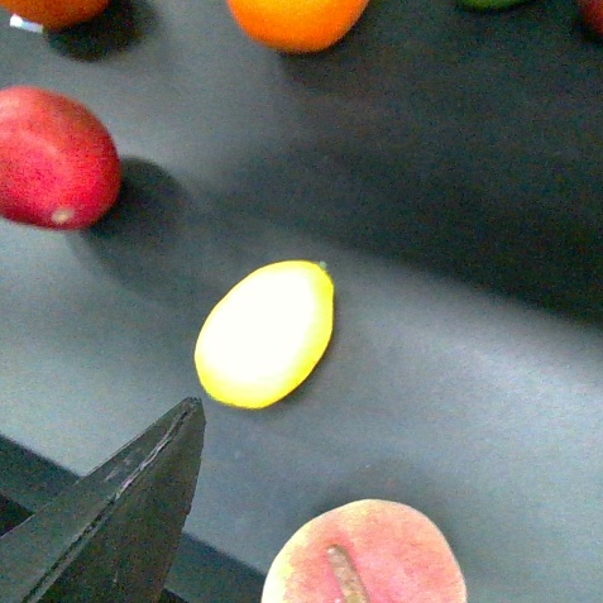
left shift needed to align gripper with the orange fruit at (292, 24)? Reply YES or NO. -> YES
alignment move for the rounder orange at (56, 18)? -> Just 0.220 meters left and 0.069 meters up.
How far must I translate sideways so my jaws align with the lemon? -> Roughly 0.055 meters left.
In the gripper's camera frame: up or down to point at the orange fruit at (292, 24)? -> Shift up, then it points at the orange fruit at (292, 24).
By how much should the gripper move forward to bring its tips level with the orange fruit at (292, 24)? -> I'd say 0.250 meters.
Approach-axis distance from fingertips to the rounder orange at (56, 18), please. -> Something like 0.318 meters.
would 0.2 meters of forward travel leave the gripper short of the lemon
Reply YES or NO. -> NO
